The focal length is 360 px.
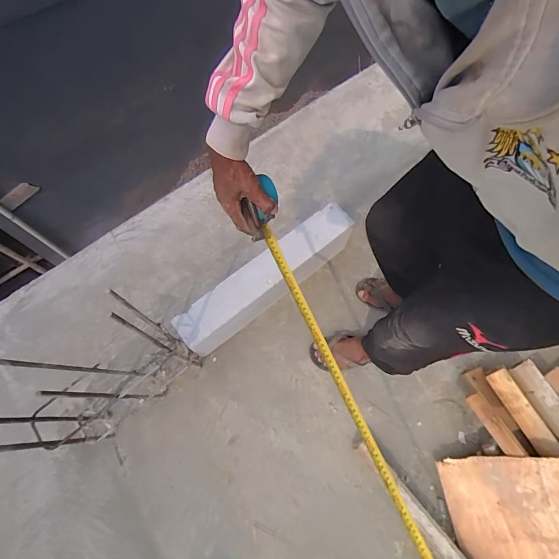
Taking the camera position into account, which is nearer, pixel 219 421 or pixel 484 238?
pixel 484 238

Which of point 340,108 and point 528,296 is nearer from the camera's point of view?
point 528,296

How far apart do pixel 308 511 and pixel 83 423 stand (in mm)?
653

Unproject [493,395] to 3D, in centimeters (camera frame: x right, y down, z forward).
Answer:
(62.3, 33.7, 107.2)

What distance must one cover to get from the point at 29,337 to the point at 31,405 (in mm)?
220

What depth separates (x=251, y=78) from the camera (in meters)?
0.459

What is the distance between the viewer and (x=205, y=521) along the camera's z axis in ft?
3.298

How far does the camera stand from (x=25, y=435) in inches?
46.22

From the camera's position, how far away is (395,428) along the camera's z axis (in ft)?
3.528

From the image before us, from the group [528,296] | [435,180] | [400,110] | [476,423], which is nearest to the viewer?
[528,296]

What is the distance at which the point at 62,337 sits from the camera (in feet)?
3.903

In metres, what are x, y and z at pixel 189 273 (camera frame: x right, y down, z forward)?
(-0.319, -0.024, 1.272)

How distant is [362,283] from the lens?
1209 mm

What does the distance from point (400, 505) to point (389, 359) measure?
253 millimetres

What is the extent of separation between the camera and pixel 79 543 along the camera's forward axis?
101.5 centimetres

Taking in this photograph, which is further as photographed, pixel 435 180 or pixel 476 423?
pixel 476 423

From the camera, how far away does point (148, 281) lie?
125.8cm

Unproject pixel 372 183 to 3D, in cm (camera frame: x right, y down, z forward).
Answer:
(35.0, -36.3, 136.0)

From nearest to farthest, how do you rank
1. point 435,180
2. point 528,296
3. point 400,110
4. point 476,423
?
point 528,296 → point 435,180 → point 476,423 → point 400,110

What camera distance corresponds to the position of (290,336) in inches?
46.09

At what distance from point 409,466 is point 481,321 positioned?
27.57 inches

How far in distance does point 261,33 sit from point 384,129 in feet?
3.679

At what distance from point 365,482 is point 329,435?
152 millimetres
